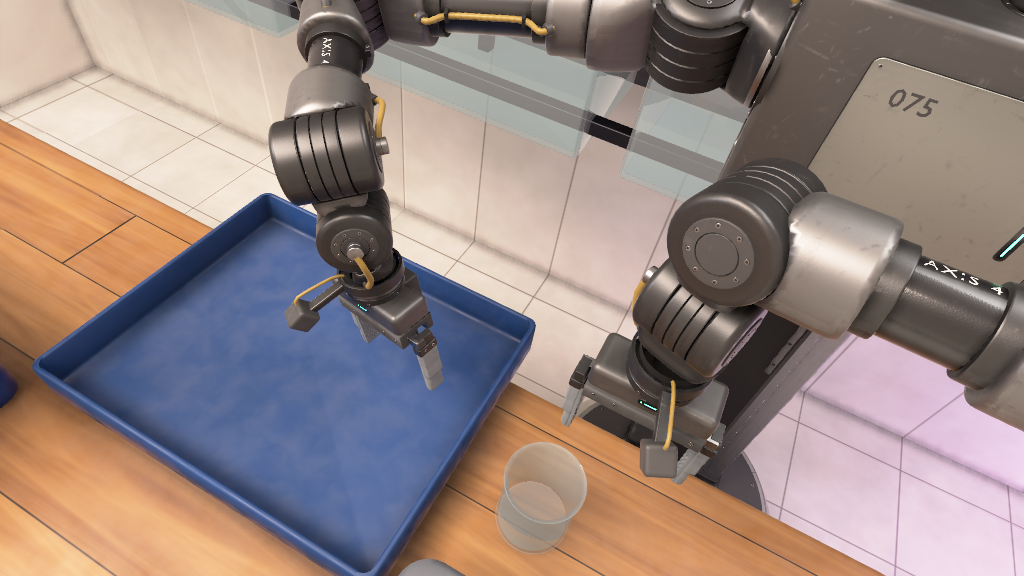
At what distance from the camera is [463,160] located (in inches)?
73.98

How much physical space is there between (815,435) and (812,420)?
51 millimetres

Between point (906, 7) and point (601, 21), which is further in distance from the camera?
point (601, 21)

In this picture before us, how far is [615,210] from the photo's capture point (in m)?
1.723

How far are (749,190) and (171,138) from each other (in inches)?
98.21

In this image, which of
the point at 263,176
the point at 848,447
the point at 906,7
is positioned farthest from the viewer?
the point at 263,176

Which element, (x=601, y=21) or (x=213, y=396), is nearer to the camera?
(x=601, y=21)

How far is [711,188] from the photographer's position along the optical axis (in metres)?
0.348

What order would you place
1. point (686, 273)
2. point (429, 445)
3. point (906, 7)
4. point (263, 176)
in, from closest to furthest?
point (686, 273) → point (906, 7) → point (429, 445) → point (263, 176)

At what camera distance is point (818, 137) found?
21.29 inches

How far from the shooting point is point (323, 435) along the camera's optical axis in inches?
29.15

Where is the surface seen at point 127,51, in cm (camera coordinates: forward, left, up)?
(235.6, 155.4, 95.6)

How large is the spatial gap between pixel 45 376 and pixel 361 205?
48.1cm

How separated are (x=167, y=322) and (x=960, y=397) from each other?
1.885 metres

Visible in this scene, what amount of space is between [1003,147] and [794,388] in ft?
2.039

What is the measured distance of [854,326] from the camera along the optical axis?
1.089 feet

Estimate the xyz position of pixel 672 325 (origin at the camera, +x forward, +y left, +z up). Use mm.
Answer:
(404, -111, -26)

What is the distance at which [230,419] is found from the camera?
740 millimetres

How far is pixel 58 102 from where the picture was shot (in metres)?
2.344

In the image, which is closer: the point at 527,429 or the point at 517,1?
the point at 517,1

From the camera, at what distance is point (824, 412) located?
179.6cm

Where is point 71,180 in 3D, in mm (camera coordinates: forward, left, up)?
(994, 751, 183)

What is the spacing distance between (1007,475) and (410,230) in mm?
1988
